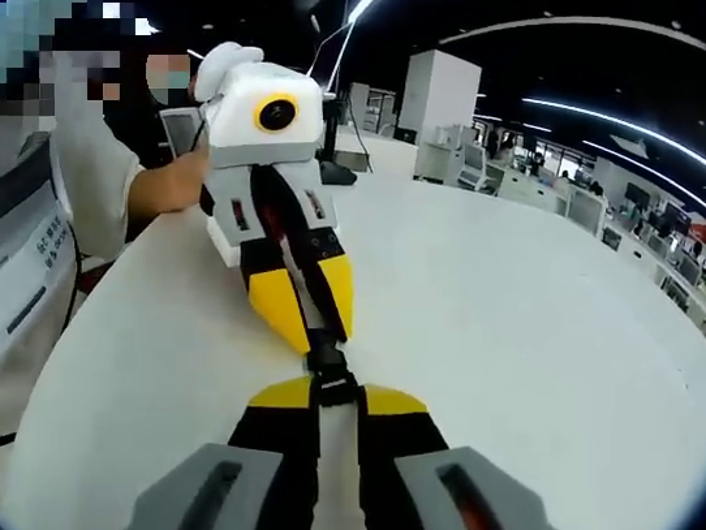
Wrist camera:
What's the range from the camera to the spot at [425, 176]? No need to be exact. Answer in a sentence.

In camera coordinates, the spot at [425, 176] has a depth of 444 centimeters.

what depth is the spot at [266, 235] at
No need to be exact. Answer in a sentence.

The spot at [266, 235] is at a depth of 15 centimeters.

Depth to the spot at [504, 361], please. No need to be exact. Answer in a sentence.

The spot at [504, 361] lies at roughly 17 centimeters from the camera.

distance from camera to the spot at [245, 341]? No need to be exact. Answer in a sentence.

In this image, the depth of the spot at [245, 341] is roughly 15 centimeters.

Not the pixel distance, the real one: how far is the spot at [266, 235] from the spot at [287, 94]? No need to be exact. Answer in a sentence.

The segment joining the spot at [266, 235] and the spot at [287, 94] has a length of 8 centimeters.

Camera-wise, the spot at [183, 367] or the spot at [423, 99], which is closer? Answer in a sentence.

From the camera's viewpoint, the closer of the spot at [183, 367] and the spot at [423, 99] is the spot at [183, 367].

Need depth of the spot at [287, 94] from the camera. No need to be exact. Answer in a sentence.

Measured from the camera, the spot at [287, 94] is 12 centimeters away.

